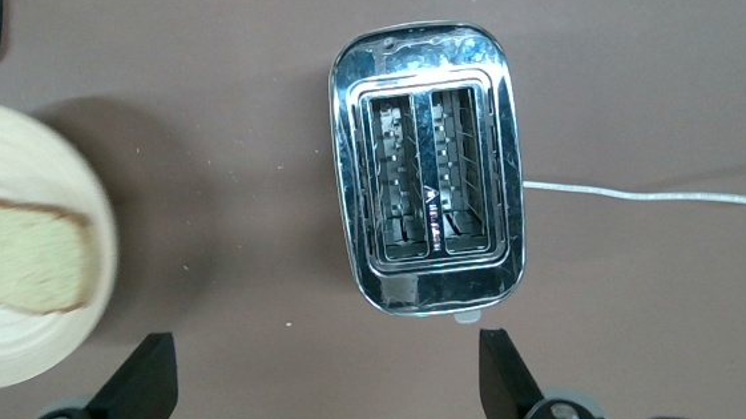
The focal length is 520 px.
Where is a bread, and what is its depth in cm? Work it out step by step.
Position in the image: (32, 260)
Opposite edges: (23, 310), (34, 205)
Size in the image = sqrt((34 - 23)**2 + (310 - 205)**2) = 106 px
Real size ~ 12.9 cm
Depth = focal length * real size / size in the image = 520 * 12.9 / 106 = 63.3 cm
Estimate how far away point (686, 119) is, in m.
0.59
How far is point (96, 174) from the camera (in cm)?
62.3
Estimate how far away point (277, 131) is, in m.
0.61
